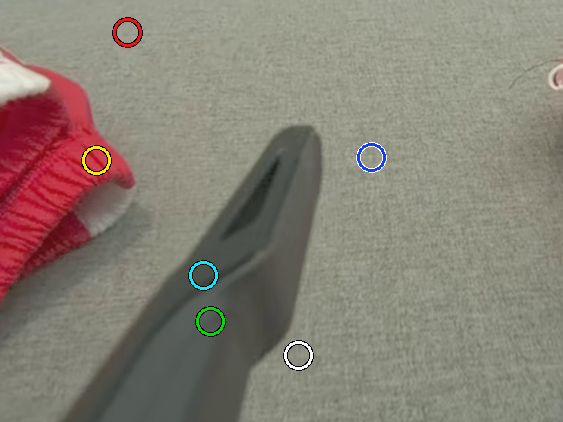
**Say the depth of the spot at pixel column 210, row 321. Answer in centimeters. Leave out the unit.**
8.1

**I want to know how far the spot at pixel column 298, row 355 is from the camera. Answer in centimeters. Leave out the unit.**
19.6

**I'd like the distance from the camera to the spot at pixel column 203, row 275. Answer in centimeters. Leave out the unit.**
8.6

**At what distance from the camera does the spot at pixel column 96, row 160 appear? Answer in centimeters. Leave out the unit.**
21.1

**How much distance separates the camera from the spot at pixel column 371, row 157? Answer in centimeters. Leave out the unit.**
24.8

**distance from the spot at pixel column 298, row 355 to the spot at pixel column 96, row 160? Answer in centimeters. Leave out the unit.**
7.8

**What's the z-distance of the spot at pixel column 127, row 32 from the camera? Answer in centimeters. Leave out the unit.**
32.8

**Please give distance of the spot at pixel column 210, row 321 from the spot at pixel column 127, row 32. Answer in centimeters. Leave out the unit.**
27.1

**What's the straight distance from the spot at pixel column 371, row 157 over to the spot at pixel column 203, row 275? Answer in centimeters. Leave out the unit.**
16.9

